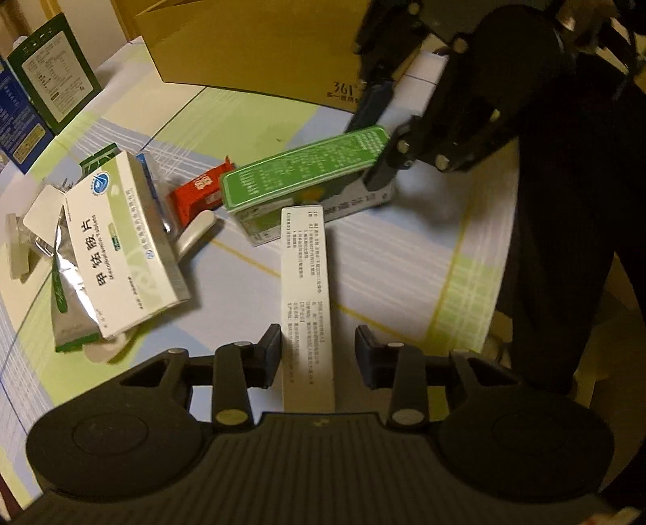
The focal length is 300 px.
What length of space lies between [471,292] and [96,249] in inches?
10.55

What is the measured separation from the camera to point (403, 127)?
0.147 m

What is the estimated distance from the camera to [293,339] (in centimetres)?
14.6

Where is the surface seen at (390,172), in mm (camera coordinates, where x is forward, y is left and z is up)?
(174, -42, 52)

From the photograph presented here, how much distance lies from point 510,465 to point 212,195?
9.48 inches

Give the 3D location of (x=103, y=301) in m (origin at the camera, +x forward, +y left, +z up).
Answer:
(0.169, 0.151, -0.030)

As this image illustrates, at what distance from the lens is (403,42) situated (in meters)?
0.137

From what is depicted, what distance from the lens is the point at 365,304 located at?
0.196 m

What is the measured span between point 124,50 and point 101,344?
710 mm

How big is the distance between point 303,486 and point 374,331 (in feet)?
0.498

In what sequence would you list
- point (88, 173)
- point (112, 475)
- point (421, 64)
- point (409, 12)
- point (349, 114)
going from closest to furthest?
point (112, 475), point (409, 12), point (88, 173), point (349, 114), point (421, 64)

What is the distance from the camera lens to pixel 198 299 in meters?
0.206

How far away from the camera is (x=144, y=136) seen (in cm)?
30.0

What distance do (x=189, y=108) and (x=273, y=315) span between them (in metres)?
0.286

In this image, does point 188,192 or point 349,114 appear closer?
point 188,192

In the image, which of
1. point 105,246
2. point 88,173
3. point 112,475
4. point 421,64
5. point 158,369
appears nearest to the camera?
point 112,475

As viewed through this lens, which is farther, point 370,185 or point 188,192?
point 188,192

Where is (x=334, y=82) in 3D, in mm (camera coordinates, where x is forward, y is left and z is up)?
(255, -13, 169)

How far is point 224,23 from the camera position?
0.746 feet

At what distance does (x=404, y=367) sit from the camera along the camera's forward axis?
0.086 meters

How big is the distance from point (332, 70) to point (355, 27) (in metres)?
0.056

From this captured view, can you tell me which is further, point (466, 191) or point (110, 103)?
point (110, 103)

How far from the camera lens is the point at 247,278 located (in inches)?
8.30
